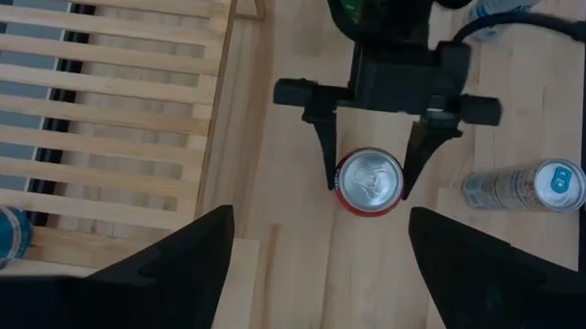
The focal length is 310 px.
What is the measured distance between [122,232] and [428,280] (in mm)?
246

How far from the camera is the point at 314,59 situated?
451mm

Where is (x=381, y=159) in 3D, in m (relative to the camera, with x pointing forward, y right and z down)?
(0.268, 0.077, -0.004)

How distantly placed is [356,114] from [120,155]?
0.298 metres

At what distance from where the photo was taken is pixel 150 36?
280 mm

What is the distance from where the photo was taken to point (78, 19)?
0.284m

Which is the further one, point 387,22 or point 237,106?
point 237,106

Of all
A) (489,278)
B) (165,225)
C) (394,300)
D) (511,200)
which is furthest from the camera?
(394,300)

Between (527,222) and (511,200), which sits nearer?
(511,200)

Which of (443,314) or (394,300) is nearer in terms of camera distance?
(443,314)

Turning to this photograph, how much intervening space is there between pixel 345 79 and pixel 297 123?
0.304 feet

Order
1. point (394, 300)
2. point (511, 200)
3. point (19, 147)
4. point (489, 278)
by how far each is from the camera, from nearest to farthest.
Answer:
point (489, 278) < point (19, 147) < point (511, 200) < point (394, 300)

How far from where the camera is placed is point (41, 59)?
31.1 centimetres

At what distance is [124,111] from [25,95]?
10.8cm

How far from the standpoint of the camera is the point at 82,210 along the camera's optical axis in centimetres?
26.0

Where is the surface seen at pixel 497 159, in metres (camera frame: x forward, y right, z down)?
(0.425, 0.286, -0.007)

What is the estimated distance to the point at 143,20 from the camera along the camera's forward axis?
0.939 feet

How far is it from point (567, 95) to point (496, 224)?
0.217 m

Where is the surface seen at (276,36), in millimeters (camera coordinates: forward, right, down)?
(457, -24, -187)

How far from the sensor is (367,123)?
436 mm

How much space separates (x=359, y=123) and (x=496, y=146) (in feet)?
0.641

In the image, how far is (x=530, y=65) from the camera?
1.451 feet

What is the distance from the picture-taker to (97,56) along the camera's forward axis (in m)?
0.279
